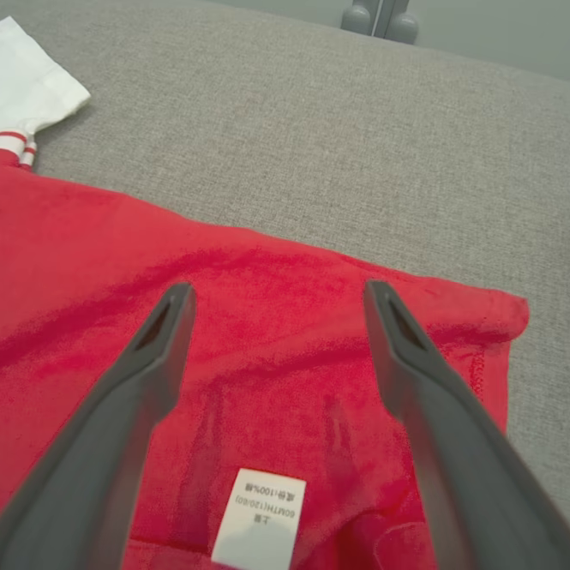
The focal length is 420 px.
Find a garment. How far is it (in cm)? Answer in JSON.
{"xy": [57, 296], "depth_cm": 18.6}
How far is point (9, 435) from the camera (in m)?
0.168
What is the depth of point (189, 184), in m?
0.236
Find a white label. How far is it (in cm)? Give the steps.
Pixel: (258, 519)
Opposite edges: (224, 514), (296, 530)
Apparent span = √((296 − 224)² + (530 − 514)²) = 74 px
Physical span ≈ 2.5 cm
Depth = focal length × physical span / apparent span = 420 × 2.5 / 74 = 14.2 cm
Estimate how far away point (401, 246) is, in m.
0.222
